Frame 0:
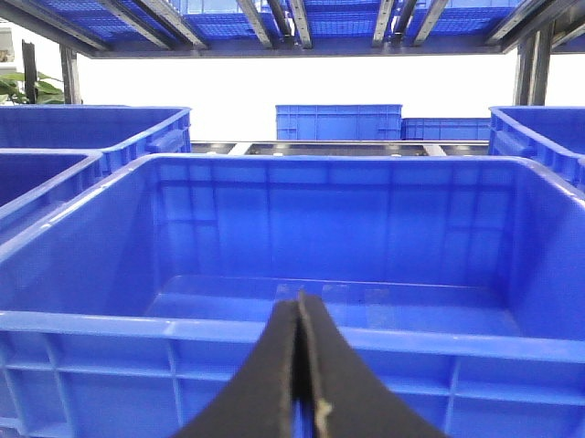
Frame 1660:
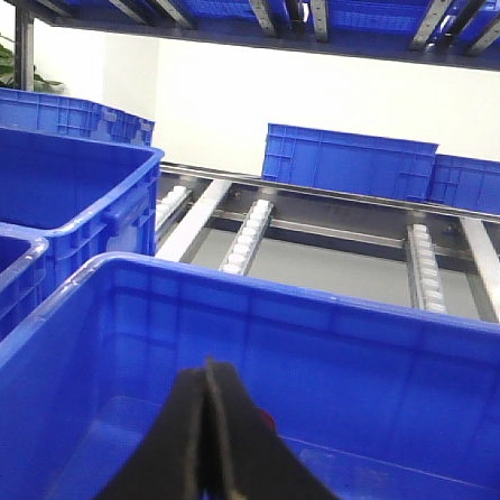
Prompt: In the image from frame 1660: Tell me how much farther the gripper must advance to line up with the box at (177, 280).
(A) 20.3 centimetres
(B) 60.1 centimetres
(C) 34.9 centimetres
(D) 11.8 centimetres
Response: C

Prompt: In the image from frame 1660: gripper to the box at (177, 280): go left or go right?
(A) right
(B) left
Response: B

